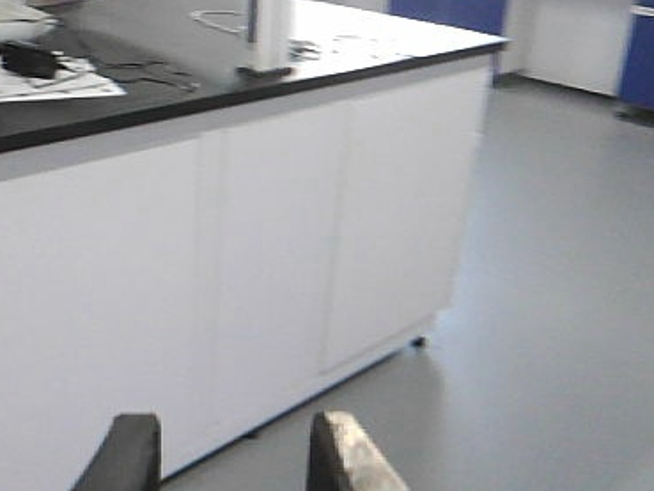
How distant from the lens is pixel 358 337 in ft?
6.59

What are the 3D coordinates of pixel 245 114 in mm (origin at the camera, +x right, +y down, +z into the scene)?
(-136, -219, 1461)

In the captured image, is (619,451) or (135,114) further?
(619,451)

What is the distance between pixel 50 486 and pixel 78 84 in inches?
26.11

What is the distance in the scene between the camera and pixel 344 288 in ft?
6.21

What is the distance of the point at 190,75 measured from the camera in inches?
58.01

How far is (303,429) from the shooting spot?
6.160 feet

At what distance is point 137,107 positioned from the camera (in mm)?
1274

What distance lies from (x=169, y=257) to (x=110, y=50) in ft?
1.41

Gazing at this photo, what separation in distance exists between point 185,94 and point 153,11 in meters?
0.73

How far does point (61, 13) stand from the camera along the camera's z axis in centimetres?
188.5

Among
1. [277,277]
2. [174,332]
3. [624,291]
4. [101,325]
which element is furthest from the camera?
[624,291]

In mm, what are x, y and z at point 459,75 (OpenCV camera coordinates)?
(284, -367, 1943)

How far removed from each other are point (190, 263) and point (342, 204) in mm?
414

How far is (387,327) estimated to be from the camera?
6.893 ft

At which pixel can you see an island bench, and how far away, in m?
(112,275), 1.349 m

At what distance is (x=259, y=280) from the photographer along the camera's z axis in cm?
165.2

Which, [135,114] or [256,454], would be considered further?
[256,454]
